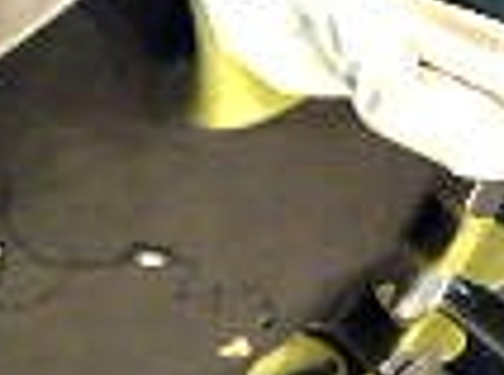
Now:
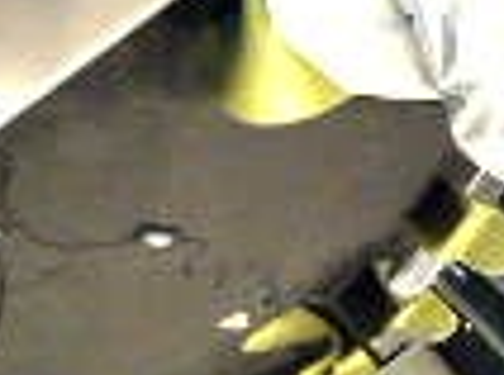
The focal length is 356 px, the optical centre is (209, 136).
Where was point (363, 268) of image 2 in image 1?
[363, 293]
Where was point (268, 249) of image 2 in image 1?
[262, 272]
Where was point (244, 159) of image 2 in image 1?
[231, 181]
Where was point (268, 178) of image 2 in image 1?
[254, 199]
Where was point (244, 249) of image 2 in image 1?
[240, 271]
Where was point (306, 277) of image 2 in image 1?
[306, 302]
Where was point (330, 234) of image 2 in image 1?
[325, 258]
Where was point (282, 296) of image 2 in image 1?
[283, 321]
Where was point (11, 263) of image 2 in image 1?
[12, 283]
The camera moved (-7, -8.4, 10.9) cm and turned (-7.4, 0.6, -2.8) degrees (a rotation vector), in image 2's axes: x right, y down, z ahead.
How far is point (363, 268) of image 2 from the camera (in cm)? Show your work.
Match in image 1: (363, 293)
Lens distortion: too large to triangulate
Depth: about 257.1 cm
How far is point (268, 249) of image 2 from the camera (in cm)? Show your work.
Match in image 1: (262, 272)
Lens distortion: too large to triangulate
Depth: about 171.5 cm
